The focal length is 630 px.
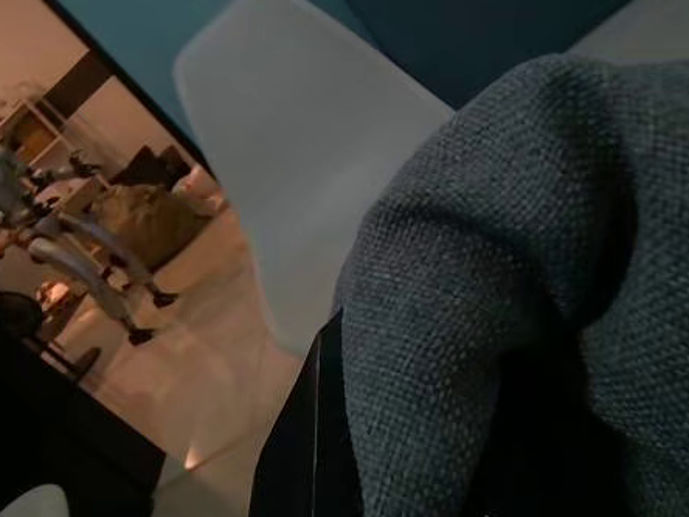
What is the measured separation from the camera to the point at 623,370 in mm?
65

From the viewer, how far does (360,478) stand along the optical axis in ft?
0.20

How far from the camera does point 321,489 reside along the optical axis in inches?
2.48

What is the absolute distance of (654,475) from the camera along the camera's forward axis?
70 millimetres

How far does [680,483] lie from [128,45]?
1069mm

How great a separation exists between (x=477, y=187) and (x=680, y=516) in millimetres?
41

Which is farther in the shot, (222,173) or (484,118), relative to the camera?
(222,173)

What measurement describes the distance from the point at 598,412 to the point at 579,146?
0.03 meters

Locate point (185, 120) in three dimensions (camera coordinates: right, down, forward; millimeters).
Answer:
(-272, -237, 1071)

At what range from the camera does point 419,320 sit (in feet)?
0.21

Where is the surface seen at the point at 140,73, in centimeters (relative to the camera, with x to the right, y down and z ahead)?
(-33.3, -30.3, 101.9)

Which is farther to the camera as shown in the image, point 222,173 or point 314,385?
point 222,173

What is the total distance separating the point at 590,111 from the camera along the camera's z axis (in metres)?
0.07

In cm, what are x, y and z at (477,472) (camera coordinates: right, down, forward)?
(1.3, 2.1, 6.2)

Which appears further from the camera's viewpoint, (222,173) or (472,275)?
(222,173)

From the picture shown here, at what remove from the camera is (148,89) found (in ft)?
3.39

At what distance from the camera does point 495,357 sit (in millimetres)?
65

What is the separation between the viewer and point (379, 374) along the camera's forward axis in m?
0.07

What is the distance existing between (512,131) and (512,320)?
2.0 cm
